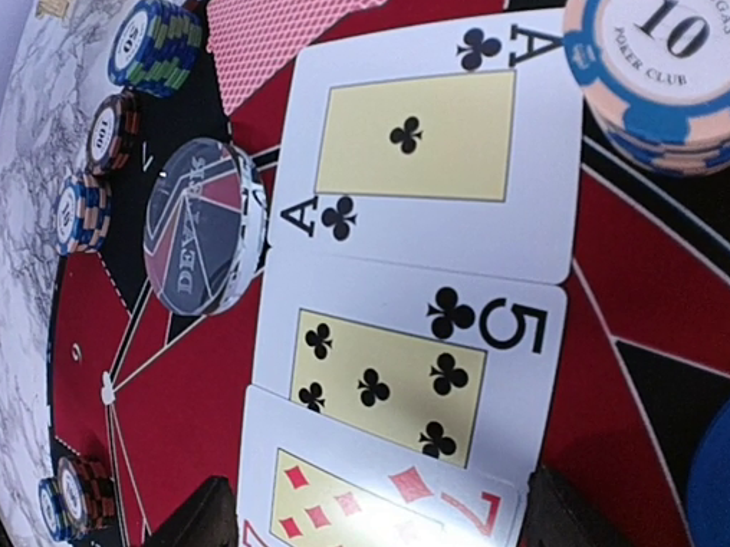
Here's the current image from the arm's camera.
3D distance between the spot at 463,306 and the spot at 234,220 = 3.0 inches
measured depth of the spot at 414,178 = 4.7 inches
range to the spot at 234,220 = 5.8 inches
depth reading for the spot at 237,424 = 6.0 inches
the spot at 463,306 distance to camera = 4.3 inches
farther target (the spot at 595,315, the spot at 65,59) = the spot at 65,59
